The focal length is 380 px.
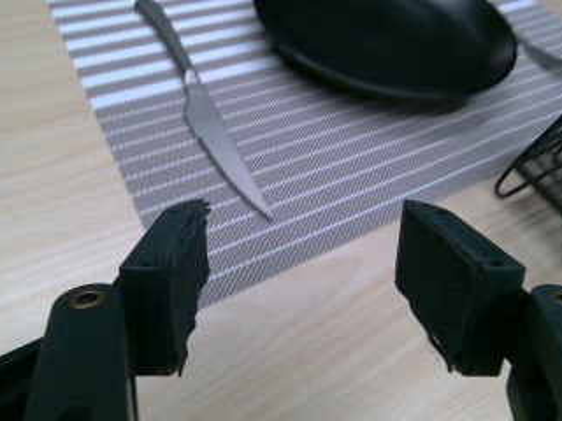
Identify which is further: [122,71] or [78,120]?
[122,71]

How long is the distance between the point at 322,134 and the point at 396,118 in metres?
0.059

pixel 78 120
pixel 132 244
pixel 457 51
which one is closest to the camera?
pixel 132 244

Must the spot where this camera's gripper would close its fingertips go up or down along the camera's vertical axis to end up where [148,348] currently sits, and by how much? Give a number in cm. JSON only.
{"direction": "down", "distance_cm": 2.0}

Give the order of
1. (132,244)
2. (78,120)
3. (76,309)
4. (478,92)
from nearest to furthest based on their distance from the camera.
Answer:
(76,309) → (132,244) → (78,120) → (478,92)

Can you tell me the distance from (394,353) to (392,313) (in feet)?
0.065

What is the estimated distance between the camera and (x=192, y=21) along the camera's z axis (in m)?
0.308

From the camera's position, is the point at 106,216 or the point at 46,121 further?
the point at 46,121

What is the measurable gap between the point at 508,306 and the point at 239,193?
0.537 ft

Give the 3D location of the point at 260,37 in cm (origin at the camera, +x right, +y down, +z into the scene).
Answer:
(-1.6, -14.0, 30.7)

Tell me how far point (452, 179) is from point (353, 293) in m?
0.109

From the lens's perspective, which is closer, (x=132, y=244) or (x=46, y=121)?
(x=132, y=244)

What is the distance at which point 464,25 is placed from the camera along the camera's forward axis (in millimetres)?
328

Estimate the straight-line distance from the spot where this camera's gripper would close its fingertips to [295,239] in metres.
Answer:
0.095

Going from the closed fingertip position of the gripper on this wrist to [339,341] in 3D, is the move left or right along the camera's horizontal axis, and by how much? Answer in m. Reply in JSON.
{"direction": "right", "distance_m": 0.021}

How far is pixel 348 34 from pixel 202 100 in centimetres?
14.0

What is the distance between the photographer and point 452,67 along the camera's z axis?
29.9 centimetres

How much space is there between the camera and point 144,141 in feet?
0.763

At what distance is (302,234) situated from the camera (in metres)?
0.210

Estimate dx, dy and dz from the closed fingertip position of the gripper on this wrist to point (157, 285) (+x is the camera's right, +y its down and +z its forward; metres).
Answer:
(-0.030, 0.006, -0.043)

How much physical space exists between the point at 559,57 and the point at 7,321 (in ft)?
1.498

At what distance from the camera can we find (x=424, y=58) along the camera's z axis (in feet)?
1.001

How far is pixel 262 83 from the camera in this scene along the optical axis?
0.904 ft

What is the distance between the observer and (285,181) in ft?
0.750

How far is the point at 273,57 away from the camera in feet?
0.966

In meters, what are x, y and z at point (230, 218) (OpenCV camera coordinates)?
(-0.028, 0.004, 0.210)

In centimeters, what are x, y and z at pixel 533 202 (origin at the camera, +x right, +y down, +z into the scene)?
(16.1, -0.5, 24.5)
